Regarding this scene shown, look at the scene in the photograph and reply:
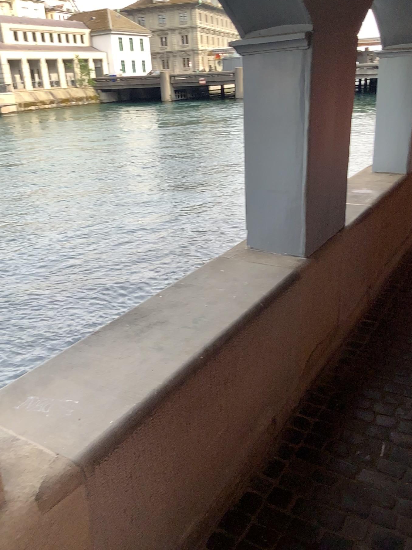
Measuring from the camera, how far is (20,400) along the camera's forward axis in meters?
1.33

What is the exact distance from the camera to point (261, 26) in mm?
2002

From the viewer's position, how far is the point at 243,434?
5.93 ft

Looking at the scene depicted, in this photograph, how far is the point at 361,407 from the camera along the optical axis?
2.31 metres

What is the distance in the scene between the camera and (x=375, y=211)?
287cm

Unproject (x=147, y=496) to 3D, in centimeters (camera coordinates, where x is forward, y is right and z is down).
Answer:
(134, -16, 61)

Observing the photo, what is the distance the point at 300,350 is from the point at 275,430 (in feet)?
1.18

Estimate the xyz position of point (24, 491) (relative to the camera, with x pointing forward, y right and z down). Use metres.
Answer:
(1.04, -0.38, 0.46)

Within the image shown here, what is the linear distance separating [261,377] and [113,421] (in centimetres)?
76

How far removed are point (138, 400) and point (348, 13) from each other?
5.81 ft

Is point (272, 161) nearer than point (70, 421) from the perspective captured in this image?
No

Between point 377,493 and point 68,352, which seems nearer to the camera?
point 68,352

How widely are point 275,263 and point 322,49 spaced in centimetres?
91

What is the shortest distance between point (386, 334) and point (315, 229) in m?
1.04

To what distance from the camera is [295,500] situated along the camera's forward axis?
5.99 feet

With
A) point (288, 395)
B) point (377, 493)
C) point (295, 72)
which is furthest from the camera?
point (288, 395)

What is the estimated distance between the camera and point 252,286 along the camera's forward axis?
1.96 meters

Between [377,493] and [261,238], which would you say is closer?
[377,493]

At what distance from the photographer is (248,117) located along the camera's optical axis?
7.38 feet

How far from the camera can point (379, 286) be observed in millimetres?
3183

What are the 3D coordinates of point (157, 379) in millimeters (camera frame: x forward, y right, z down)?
(1395, -141, 300)

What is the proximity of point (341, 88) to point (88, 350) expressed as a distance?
1540mm

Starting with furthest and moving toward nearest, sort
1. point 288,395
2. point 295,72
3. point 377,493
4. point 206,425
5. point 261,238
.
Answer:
1. point 261,238
2. point 288,395
3. point 295,72
4. point 377,493
5. point 206,425
